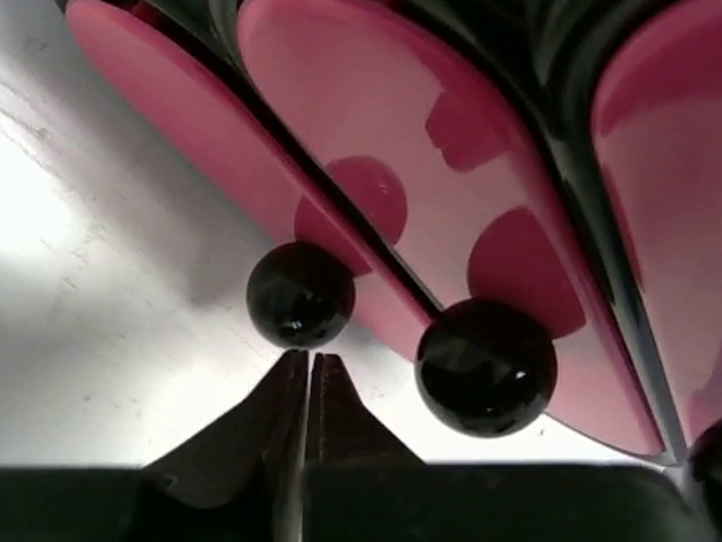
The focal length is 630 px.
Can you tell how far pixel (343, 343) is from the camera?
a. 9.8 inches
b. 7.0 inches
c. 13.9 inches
a
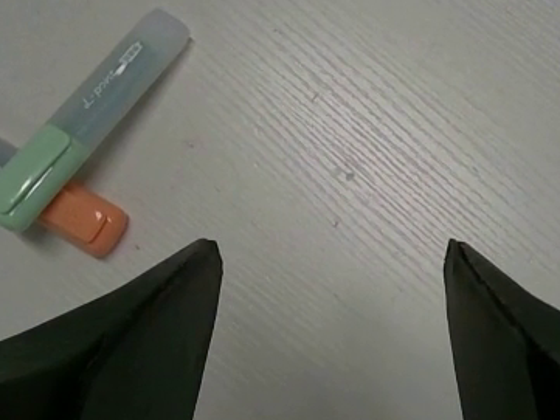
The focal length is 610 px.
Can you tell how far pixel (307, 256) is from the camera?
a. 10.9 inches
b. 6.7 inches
a
